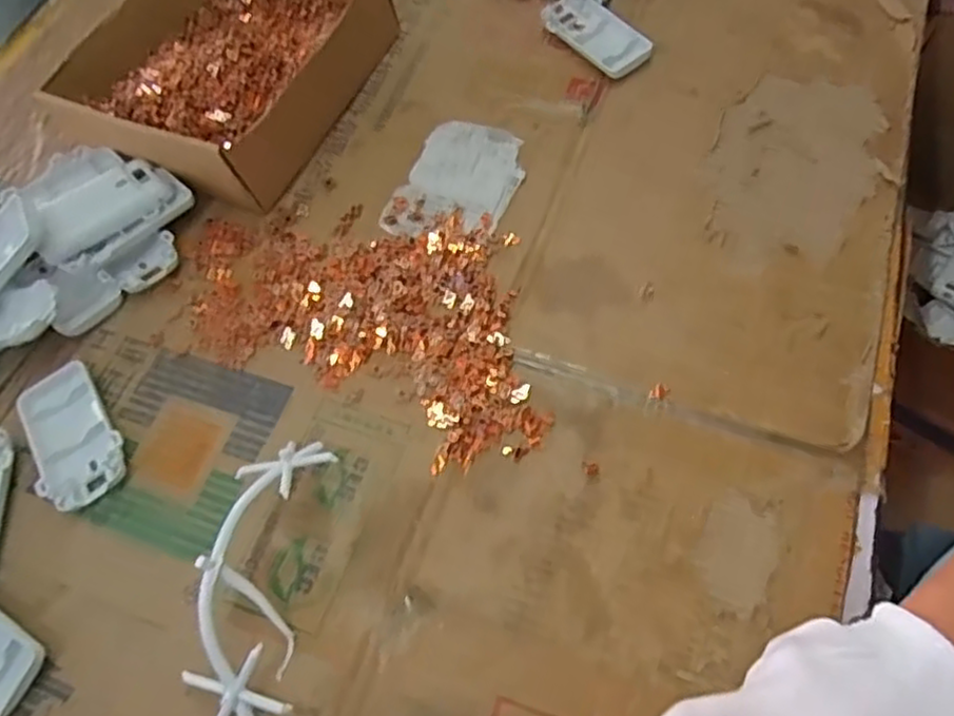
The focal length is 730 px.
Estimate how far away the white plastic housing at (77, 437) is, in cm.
46.1
